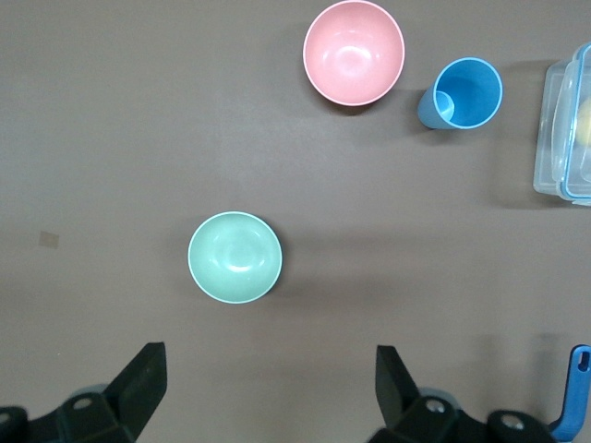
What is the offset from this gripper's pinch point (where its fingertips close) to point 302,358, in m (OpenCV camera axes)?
(0.018, 0.164, 0.424)

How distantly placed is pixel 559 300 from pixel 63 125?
825 millimetres

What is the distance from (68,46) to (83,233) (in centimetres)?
28.2

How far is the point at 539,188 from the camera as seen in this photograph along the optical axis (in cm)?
53.3

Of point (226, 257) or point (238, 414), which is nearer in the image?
point (226, 257)

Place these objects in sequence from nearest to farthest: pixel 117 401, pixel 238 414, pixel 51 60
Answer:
1. pixel 117 401
2. pixel 51 60
3. pixel 238 414

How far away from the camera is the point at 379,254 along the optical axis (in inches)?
22.11

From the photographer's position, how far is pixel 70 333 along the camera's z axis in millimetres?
588

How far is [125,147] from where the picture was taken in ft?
1.792

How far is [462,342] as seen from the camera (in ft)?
1.898

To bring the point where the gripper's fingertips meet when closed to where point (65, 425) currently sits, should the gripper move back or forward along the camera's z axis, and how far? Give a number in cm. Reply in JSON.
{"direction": "back", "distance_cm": 6.8}

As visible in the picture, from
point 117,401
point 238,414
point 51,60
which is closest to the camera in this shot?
point 117,401

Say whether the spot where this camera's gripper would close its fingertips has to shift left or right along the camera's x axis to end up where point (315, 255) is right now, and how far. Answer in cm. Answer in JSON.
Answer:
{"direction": "right", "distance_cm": 3.8}

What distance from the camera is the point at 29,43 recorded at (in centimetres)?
52.8

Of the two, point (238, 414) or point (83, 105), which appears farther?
point (238, 414)

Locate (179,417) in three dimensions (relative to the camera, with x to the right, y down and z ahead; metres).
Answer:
(-0.202, 0.333, 0.606)

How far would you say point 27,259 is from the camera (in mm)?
572

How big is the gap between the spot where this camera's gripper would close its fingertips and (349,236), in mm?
408

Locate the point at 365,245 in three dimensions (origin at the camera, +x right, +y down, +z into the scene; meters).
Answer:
(0.105, 0.035, 0.560)

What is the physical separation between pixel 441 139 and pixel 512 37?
0.175m

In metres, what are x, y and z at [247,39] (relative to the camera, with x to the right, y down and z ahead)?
(-0.075, -0.271, 0.523)

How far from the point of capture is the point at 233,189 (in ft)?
1.817

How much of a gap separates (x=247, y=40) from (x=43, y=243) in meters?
0.453

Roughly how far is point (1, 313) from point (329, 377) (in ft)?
1.811

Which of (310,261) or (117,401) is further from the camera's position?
(310,261)

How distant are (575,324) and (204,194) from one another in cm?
62.9

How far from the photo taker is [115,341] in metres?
0.589
